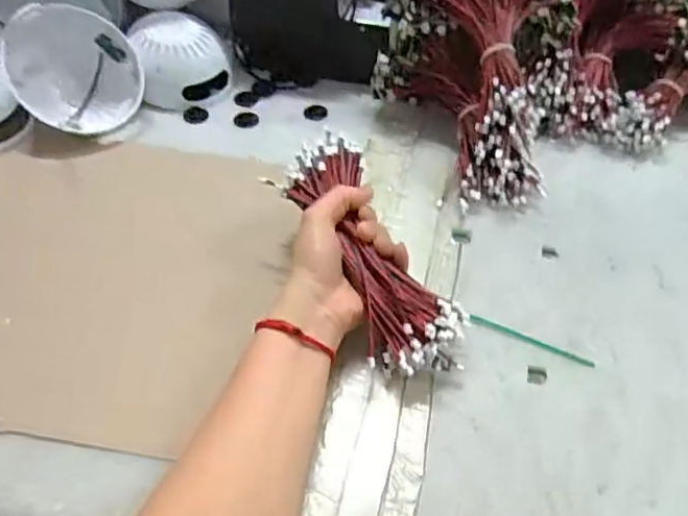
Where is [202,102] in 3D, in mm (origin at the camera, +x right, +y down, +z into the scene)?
(-143, -159, 692)

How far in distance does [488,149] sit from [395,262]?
0.593 feet

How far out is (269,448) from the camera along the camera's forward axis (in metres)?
0.372

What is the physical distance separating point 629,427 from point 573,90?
373mm

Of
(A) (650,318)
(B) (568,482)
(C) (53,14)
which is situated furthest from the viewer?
(C) (53,14)

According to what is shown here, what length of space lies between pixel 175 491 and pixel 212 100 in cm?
45.0

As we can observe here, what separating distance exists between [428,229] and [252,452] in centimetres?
28.3

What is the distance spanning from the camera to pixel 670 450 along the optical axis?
0.411 metres

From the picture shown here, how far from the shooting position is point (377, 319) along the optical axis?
452 mm

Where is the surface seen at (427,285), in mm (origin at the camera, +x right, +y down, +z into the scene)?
(77, 25, 527)

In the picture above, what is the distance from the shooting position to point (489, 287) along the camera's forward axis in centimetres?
52.9

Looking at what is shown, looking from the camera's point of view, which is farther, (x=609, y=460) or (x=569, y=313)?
(x=569, y=313)

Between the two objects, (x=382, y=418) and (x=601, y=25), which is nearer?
(x=382, y=418)

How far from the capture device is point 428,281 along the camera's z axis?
0.530 m

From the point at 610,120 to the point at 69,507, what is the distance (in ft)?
2.004

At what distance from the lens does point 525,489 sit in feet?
1.322

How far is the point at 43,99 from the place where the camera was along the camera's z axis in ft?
2.123

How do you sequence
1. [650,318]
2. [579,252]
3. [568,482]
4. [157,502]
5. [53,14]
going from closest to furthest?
[157,502]
[568,482]
[650,318]
[579,252]
[53,14]

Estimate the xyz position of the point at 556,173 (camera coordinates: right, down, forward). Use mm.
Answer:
(228, -90, 617)

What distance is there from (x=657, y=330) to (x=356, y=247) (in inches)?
11.01

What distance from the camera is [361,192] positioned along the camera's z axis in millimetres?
479

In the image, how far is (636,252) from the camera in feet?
1.813

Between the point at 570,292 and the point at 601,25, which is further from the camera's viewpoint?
the point at 601,25
